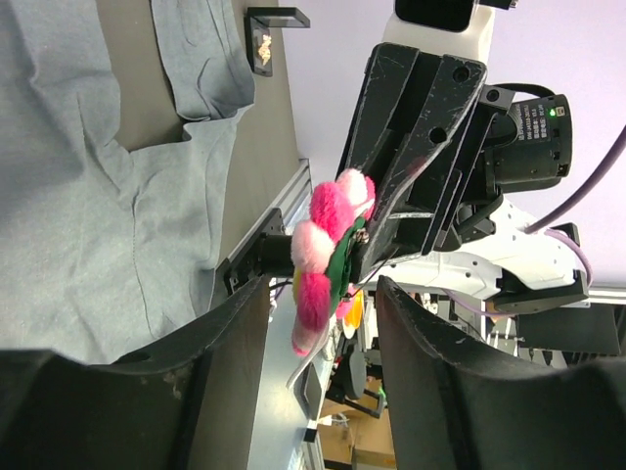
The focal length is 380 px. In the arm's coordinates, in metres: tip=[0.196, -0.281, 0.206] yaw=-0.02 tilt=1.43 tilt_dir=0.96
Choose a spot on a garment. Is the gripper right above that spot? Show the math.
Garment: at (111, 230)
Spot straight below the gripper: (320, 284)
Offset right in the picture ≈ 0.091 m (as if seen from straight overhead; perspective puts the point's pixel left of the landing spot)
Offset up in the picture ≈ 0.036 m
Picture right, in the arm's axes = (cos(yaw), sin(yaw)) = (cos(-0.02), sin(-0.02)) = (1.000, -0.020)
Picture up, in the arm's axes = (-sin(yaw), cos(yaw)) = (0.020, 1.000)
Move = offset right · picture right + offset up · picture up = 0.091 · (1.000, -0.020) + 0.036 · (0.020, 1.000) = (0.092, 0.034) m
Target = tip + move = (0.196, -0.281) + (0.092, 0.034) = (0.288, -0.247) m
Distance to move = √(0.092² + 0.034²) = 0.098 m
Lined up (within 0.02 m)? 0.098 ≥ 0.02, so no
